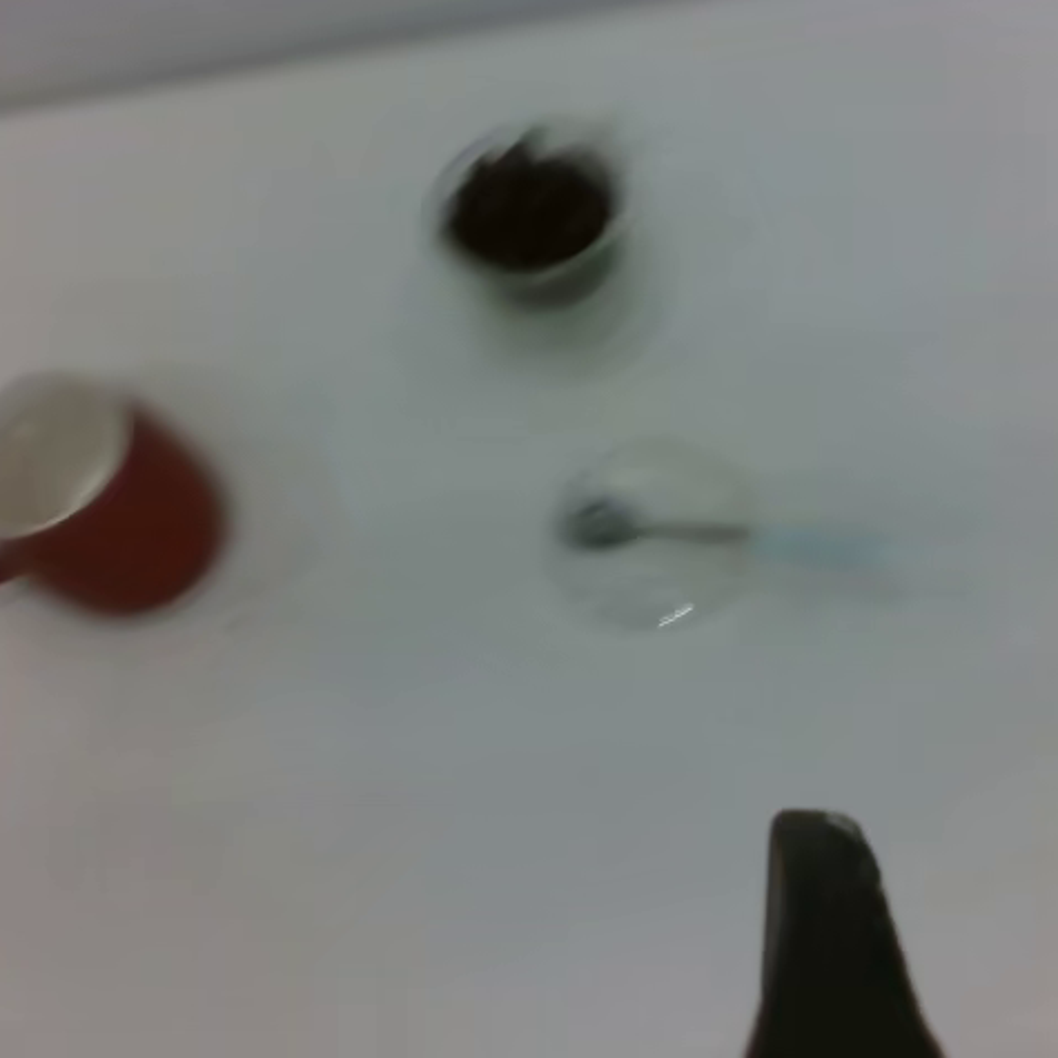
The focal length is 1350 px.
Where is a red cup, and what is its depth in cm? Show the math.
Position in the image: (94, 506)
Edges: (35, 582), (142, 407)
Size in the image = sqrt((142 - 35)^2 + (582 - 407)^2) = 205 px
Actual size ≈ 8.2 cm
Depth = focal length * actual size / size in the image = 1350 * 8.2 / 205 = 54.0 cm
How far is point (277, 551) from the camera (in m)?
0.606
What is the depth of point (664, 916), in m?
0.503
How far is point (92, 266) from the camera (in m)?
0.705
